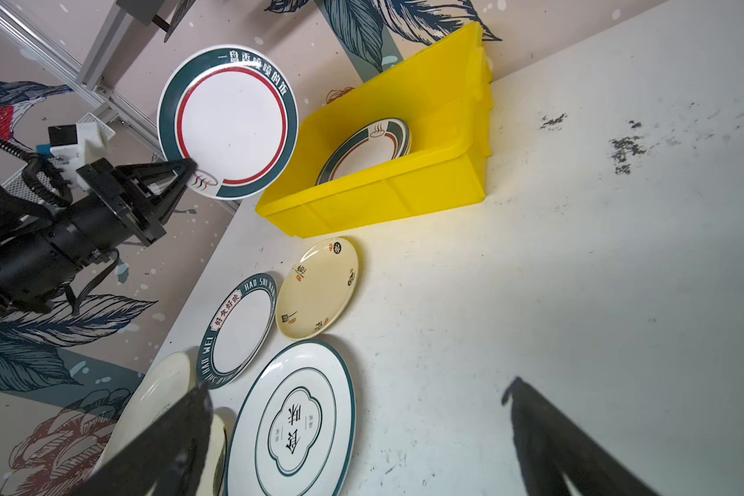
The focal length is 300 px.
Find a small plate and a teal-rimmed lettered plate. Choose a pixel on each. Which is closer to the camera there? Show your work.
Small plate: at (320, 282), depth ≈ 44.7 cm
Teal-rimmed lettered plate: at (226, 114), depth ≈ 38.9 cm
Compare the depths: 38.9 < 44.7
Closer to the camera: teal-rimmed lettered plate
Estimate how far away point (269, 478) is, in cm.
31.2
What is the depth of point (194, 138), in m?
0.387
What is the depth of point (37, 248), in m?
0.285
